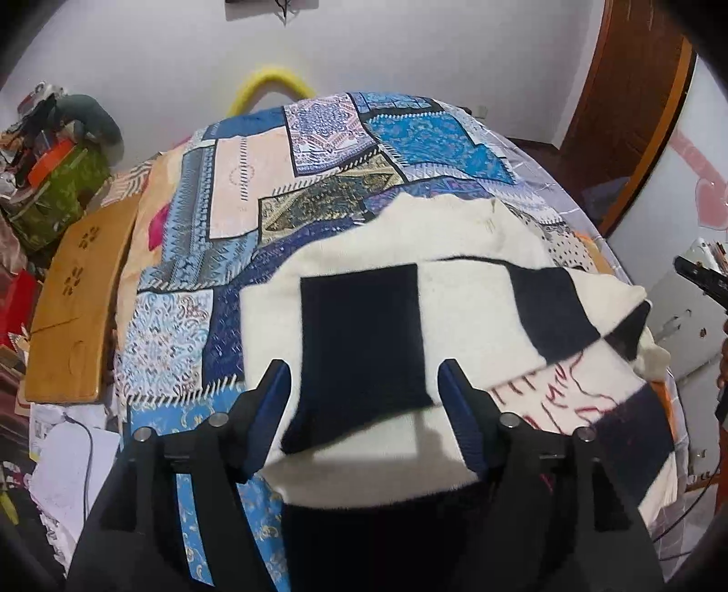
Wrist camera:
Could you estimate how far the patchwork bedspread seen at (318, 181) is from the camera? Report lengths in m. Number only.
Answer:
0.48
Find the difference in distance from the camera, pixel (223, 335) versus pixel (371, 534). Report lengths in m. Number only.
Answer:
0.14
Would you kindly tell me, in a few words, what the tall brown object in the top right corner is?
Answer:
A wooden door
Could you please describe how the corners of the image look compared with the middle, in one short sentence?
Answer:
The corners are darkened, while the middle is bright and evenly lit.
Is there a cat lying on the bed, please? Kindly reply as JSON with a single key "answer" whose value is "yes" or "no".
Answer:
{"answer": "no"}
